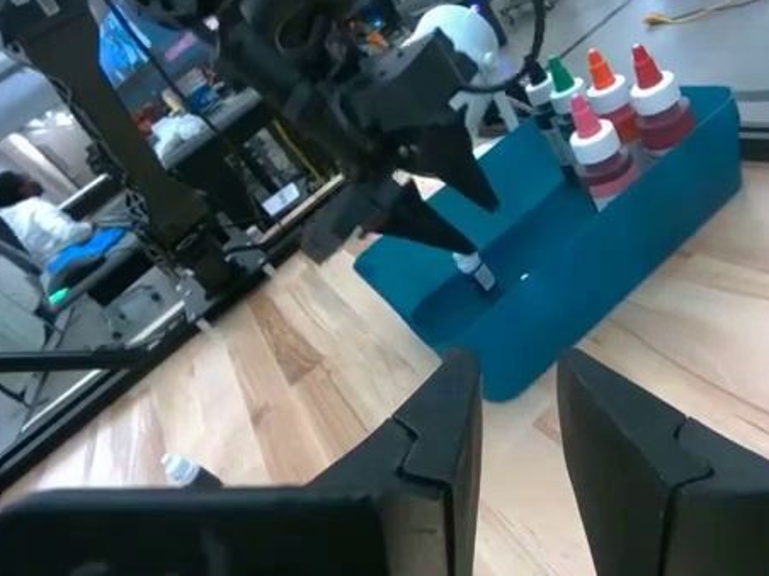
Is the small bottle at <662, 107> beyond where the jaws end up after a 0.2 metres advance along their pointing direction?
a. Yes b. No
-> a
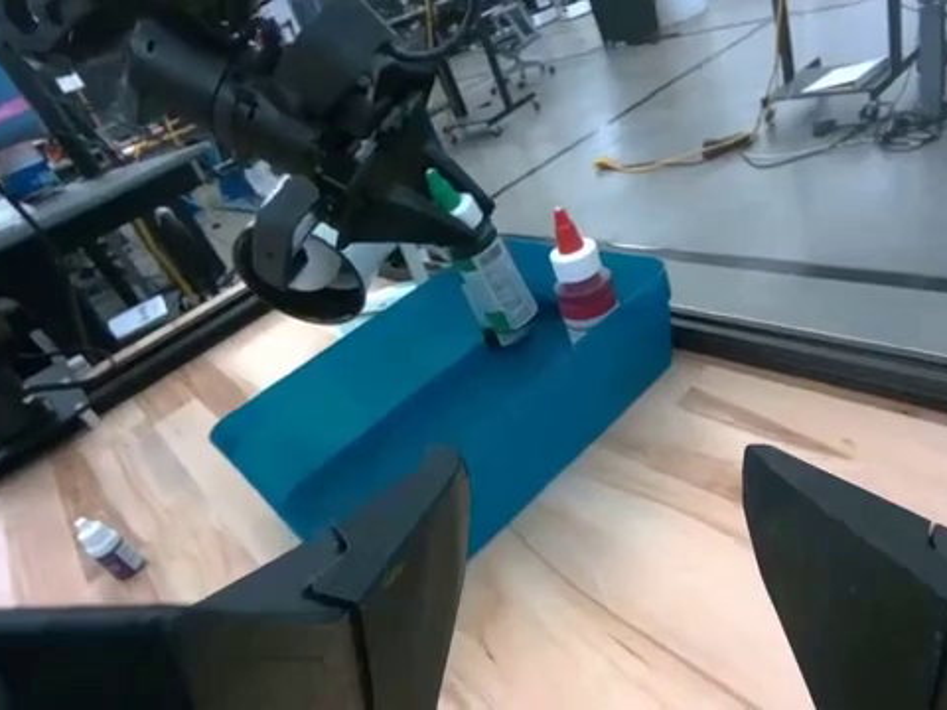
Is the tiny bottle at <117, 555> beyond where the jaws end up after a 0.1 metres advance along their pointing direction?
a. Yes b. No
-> a
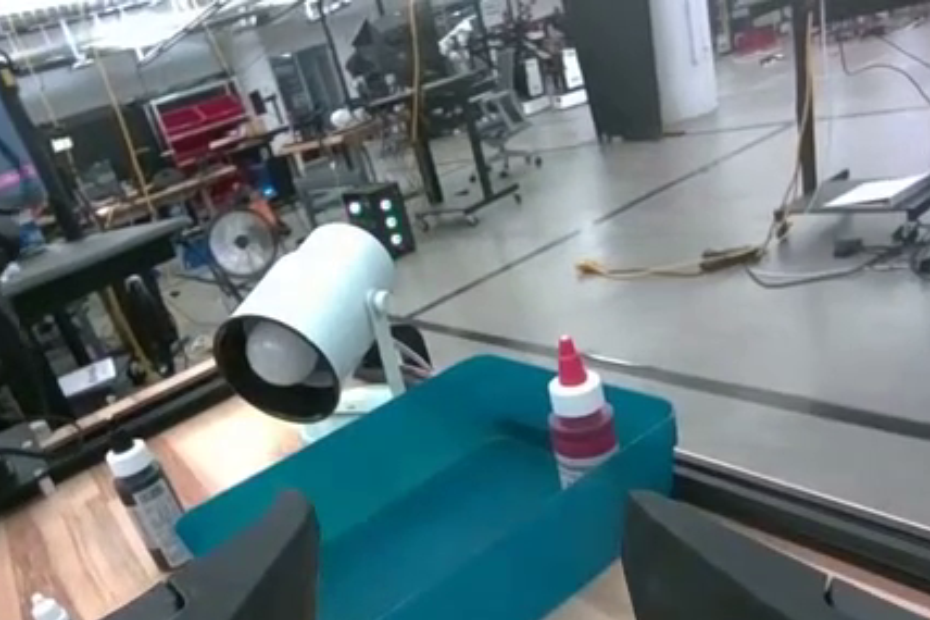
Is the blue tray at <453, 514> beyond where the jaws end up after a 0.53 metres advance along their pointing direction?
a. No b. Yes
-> a
